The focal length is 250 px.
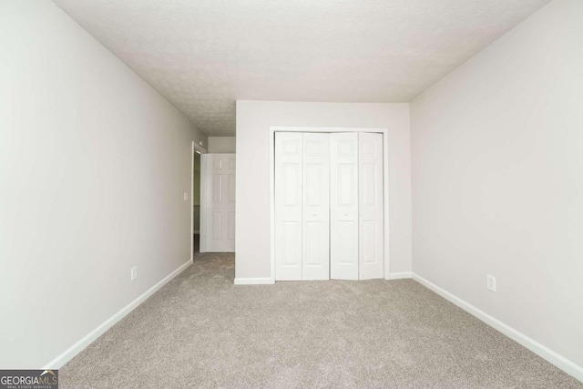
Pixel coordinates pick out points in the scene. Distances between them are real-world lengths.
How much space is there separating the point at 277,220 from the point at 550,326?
2.59m

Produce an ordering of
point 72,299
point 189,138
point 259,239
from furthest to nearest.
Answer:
1. point 189,138
2. point 259,239
3. point 72,299

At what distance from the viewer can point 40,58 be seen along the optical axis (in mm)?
1512

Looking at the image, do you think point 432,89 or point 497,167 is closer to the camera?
point 497,167

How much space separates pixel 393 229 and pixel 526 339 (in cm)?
168

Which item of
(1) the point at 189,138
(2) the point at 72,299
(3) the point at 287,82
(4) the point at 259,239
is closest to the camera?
(2) the point at 72,299

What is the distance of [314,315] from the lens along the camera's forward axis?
7.58ft

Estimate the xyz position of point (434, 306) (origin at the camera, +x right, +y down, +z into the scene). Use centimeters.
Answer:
(144, 113, 247)

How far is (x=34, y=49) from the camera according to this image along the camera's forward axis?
1.47m

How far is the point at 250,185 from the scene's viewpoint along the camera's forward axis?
3.21 metres

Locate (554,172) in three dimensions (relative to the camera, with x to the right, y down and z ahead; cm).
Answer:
(176, -15, 164)

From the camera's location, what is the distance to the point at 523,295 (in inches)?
73.0

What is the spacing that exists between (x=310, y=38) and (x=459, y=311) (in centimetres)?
282

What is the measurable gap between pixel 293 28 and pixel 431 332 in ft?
8.65

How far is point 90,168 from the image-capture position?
1.93 metres

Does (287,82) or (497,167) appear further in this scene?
(287,82)

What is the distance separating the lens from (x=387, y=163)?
3.32 m

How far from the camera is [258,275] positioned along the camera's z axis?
3205 mm

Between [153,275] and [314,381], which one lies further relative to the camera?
[153,275]

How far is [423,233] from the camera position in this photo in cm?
310

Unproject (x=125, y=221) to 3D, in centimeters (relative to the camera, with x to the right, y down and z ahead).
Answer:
(-160, 26, 236)

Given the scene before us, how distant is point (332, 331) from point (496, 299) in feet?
4.66

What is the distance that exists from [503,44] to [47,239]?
3.61 metres
